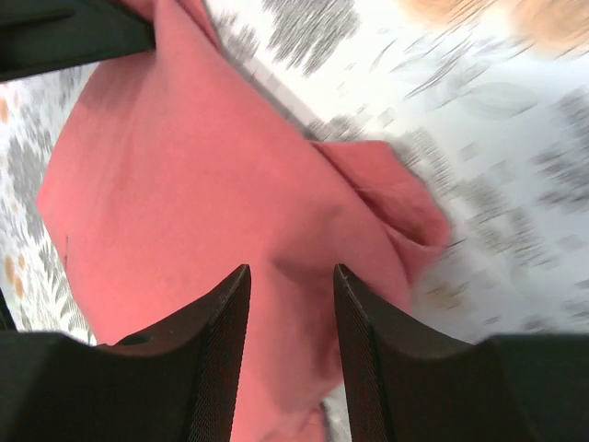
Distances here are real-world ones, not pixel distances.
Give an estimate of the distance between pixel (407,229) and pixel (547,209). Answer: 0.04 metres
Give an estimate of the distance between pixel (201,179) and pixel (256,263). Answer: 0.06 metres
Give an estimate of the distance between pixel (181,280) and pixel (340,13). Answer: 0.15 metres
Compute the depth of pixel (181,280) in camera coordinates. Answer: 0.20 metres
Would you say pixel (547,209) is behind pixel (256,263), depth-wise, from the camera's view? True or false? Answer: false
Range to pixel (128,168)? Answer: 0.23 metres
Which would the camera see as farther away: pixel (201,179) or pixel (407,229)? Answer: pixel (201,179)
